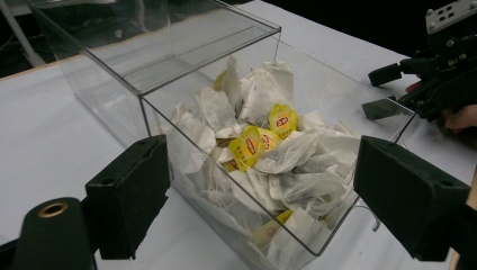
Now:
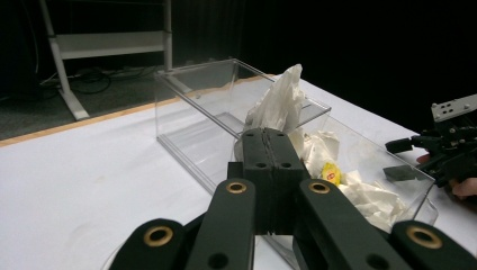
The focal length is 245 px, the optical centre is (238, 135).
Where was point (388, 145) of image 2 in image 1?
[371, 75]
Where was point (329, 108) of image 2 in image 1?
[278, 29]
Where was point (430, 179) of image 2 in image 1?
[410, 113]
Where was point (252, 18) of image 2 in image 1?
out of view
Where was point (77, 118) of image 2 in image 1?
hidden
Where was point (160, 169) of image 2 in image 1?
[74, 133]
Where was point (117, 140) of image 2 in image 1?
[23, 102]
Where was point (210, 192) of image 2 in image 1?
hidden
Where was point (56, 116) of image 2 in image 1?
hidden
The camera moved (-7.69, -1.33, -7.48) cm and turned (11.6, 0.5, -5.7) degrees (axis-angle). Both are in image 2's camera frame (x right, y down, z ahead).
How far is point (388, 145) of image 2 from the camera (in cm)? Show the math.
In image 1: (371, 75)
Lens distortion: small
With the camera's turn undone = (371, 75) rotated by (-11.6, -0.5, 5.7) degrees = (368, 139)
Parallax in x = 368 - 388 = -20 px
Pixels from centre = 368 - 238 = 130 px
Depth = (focal length × move right - pixels from centre × move ahead) / parallax = (245 × (-7.69) - 130 × (-7.48)) / (-20) = (-1884.05 - (-972.4)) / (-20) = -911.65 / (-20) = 45.6 cm
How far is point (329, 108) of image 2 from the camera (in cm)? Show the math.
In image 1: (278, 29)
Lens distortion: small
With the camera's turn undone = (278, 29) rotated by (-11.6, -0.5, 5.7) degrees = (281, 88)
Parallax in x = 281 - 329 = -48 px
Pixels from centre = 281 - 238 = 43 px
Depth = (focal length × move right - pixels from centre × move ahead) / parallax = (245 × (-7.69) - 43 × (-7.48)) / (-48) = (-1884.05 - (-321.64)) / (-48) = -1562.41 / (-48) = 32.6 cm
